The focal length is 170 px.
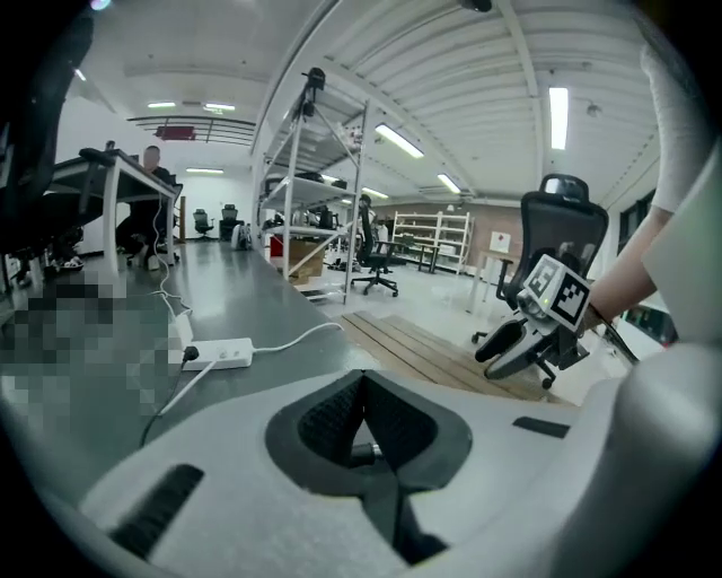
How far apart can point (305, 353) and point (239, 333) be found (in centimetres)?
23.7

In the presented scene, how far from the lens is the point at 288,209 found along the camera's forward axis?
105.9 centimetres

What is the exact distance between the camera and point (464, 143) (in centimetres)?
248.3

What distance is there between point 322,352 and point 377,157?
5.019m

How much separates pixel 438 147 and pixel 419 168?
142.2cm

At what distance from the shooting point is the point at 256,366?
364 millimetres

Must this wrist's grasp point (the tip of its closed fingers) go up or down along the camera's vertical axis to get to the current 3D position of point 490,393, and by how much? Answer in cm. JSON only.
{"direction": "down", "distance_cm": 33.9}

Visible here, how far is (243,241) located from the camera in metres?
2.380

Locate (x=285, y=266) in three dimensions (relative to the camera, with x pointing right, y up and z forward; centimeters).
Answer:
(-54.8, 15.1, 117.9)

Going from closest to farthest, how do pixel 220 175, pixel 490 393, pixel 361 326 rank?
pixel 490 393, pixel 361 326, pixel 220 175

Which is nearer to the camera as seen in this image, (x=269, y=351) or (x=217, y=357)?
(x=217, y=357)

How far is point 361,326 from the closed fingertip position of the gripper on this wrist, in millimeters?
761

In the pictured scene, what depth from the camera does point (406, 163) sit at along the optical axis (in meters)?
3.910

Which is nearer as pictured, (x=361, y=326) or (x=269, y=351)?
(x=269, y=351)

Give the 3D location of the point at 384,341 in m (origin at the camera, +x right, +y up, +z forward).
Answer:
(0.105, -0.247, 0.756)

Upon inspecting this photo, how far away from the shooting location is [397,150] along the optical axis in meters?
3.361

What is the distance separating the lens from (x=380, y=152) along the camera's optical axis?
359.2 centimetres

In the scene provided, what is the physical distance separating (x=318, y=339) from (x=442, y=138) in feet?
13.337

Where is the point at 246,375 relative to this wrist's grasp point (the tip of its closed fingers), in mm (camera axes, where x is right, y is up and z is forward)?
(-276, -153, 219)

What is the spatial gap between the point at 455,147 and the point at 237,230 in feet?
14.573

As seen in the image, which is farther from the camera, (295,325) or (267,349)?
(295,325)

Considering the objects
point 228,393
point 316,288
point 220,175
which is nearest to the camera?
point 228,393

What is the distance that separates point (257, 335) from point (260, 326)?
2.19 inches

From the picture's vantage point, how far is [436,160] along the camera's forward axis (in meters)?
3.421

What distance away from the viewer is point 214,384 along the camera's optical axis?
10.85 inches

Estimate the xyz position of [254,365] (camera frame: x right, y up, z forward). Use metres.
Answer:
(-0.266, -0.194, 0.364)
